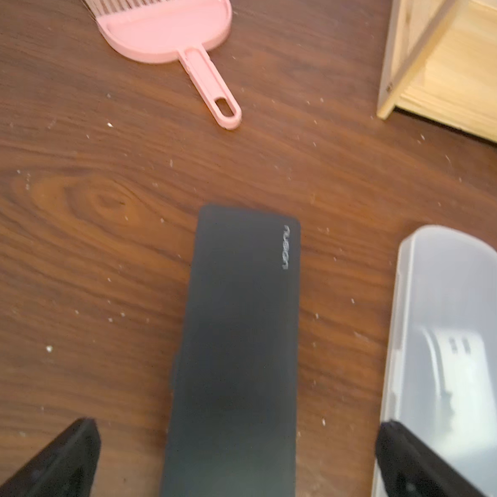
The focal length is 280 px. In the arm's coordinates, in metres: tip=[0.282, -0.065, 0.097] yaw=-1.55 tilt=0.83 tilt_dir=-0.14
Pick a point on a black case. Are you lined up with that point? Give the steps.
Black case: at (235, 378)
Where the gripper would land if lowered vertically: (221, 404)
Error right in the picture ≈ 0.007 m
Error up in the picture ≈ 0.012 m
Picture right, in the arm's axes = (cos(yaw), sin(yaw)) = (cos(-1.55), sin(-1.55)) = (0.021, -1.000)
Picture up, in the arm's axes = (-sin(yaw), cos(yaw)) = (1.000, 0.021)
Move = error right × picture right + error up × picture up = 0.007 × (0.021, -1.000) + 0.012 × (1.000, 0.021) = (0.012, -0.007) m
New position = tip + move = (0.282, -0.065) + (0.012, -0.007) = (0.294, -0.072) m
Distance to move = √(0.012² + (-0.007)²) = 0.014 m
Lined up (within 0.02 m)? 0.014 < 0.02, so yes
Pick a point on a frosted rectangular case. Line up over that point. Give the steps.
Frosted rectangular case: at (445, 390)
Where the gripper would land if lowered vertically: (221, 404)
Error right in the picture ≈ 0.142 m
Error up in the picture ≈ 0.004 m
Picture right, in the arm's axes = (cos(yaw), sin(yaw)) = (cos(-1.55), sin(-1.55)) = (0.021, -1.000)
Picture up, in the arm's axes = (-sin(yaw), cos(yaw)) = (1.000, 0.021)
Move = error right × picture right + error up × picture up = 0.142 × (0.021, -1.000) + 0.004 × (1.000, 0.021) = (0.007, -0.142) m
New position = tip + move = (0.282, -0.065) + (0.007, -0.142) = (0.289, -0.207) m
Distance to move = √(0.007² + (-0.142)²) = 0.142 m
Lined up to begin with (within 0.02 m)? 0.142 ≥ 0.02, so no
